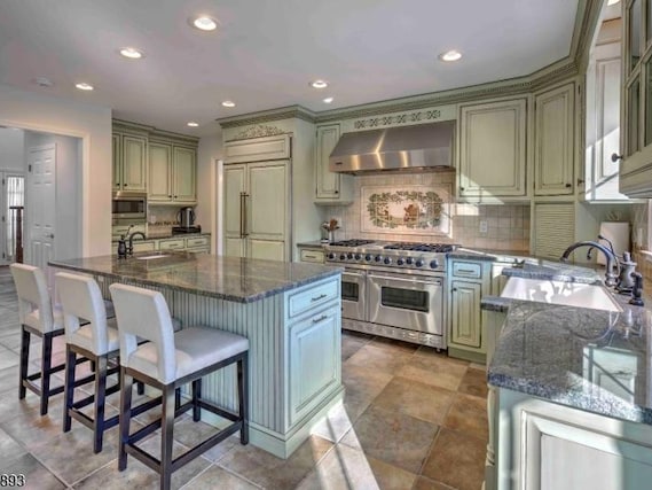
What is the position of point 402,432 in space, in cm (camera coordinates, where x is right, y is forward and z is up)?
(46, 226, -111)

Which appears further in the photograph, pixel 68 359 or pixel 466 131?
pixel 466 131

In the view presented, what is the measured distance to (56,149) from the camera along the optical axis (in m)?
4.52

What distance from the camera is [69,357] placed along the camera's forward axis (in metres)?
2.26

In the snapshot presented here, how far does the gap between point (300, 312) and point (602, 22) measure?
2340 millimetres

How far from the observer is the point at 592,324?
51.8 inches

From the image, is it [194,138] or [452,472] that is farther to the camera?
[194,138]

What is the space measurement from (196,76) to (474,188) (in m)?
2.68

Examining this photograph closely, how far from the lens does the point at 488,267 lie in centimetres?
322

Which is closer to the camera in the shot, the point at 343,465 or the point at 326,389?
the point at 343,465

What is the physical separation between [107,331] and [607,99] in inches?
131

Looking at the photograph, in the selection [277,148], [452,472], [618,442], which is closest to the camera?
[618,442]

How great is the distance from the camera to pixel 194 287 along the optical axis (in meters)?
1.91

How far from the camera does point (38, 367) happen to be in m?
3.12

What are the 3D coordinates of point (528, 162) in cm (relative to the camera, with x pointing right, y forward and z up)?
(177, 330, 72)

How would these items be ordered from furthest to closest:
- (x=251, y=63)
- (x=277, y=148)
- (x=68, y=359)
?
(x=277, y=148) > (x=251, y=63) > (x=68, y=359)

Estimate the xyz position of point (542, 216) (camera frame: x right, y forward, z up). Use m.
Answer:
(1.83, 3.20, 0.24)

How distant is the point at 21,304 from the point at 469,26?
3.45m

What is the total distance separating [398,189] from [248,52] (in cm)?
222

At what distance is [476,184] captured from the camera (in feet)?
11.7

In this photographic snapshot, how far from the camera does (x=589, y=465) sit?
2.82 ft

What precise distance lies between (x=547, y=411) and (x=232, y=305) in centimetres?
171

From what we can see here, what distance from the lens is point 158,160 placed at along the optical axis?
18.2ft
